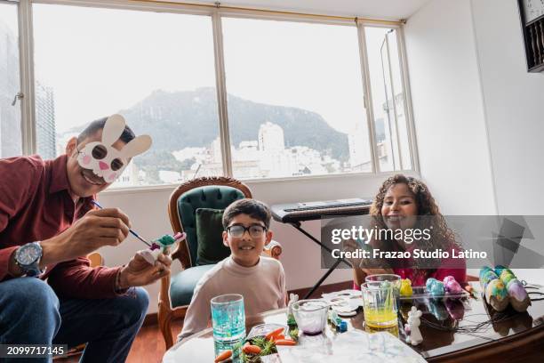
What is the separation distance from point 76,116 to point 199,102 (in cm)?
93

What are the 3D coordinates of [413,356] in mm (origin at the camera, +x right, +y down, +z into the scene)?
(291, 359, 657)

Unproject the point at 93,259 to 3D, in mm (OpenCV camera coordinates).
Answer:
(-1133, 494, 2033)

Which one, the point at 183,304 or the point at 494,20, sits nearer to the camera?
the point at 183,304

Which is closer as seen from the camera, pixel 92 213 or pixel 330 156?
pixel 92 213

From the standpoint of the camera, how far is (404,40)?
327 cm

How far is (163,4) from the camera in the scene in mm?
2613

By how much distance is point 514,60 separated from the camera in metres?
2.20

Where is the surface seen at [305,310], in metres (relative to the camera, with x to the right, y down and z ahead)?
(0.08, 0.32, 0.79)

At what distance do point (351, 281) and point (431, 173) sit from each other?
1.31 meters

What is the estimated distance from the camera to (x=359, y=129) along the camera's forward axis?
10.3ft

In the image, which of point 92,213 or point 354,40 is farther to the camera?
point 354,40

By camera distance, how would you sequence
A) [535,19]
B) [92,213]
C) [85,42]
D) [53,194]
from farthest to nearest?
[85,42]
[535,19]
[53,194]
[92,213]

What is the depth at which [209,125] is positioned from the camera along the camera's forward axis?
8.87 feet

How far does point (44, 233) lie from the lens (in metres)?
1.12

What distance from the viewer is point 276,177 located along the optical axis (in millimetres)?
2777

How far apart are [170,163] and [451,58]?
256 centimetres

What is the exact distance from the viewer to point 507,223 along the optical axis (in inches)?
93.7

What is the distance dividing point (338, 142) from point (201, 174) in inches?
52.2

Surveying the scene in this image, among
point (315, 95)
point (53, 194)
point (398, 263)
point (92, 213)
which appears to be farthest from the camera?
point (315, 95)

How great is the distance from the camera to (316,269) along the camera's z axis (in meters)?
2.73

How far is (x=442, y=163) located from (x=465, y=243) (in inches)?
35.2

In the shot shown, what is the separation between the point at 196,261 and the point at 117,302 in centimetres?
73
